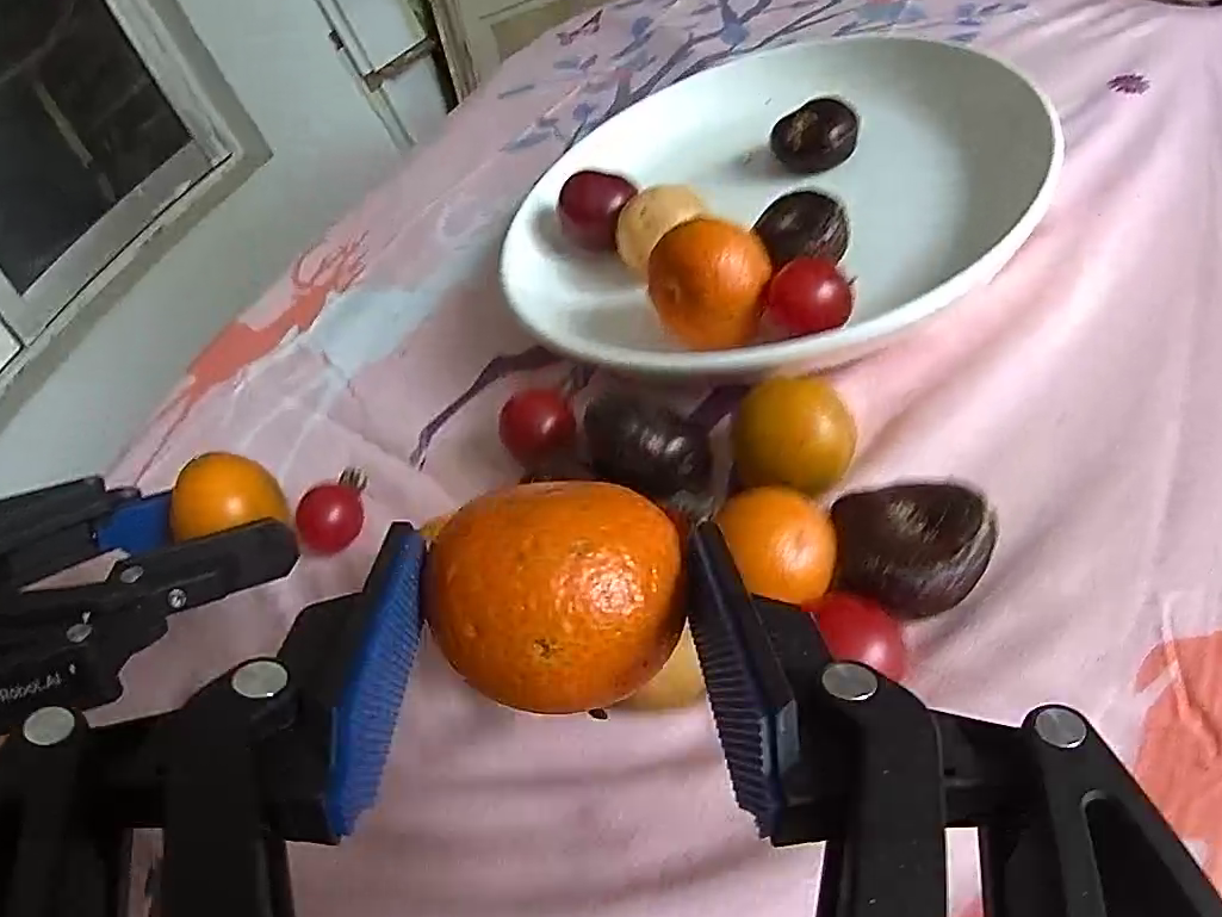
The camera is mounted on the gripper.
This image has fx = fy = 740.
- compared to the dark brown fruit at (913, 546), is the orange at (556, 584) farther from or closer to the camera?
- closer
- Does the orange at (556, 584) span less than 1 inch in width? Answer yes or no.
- no
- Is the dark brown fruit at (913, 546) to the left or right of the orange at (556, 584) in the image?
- right
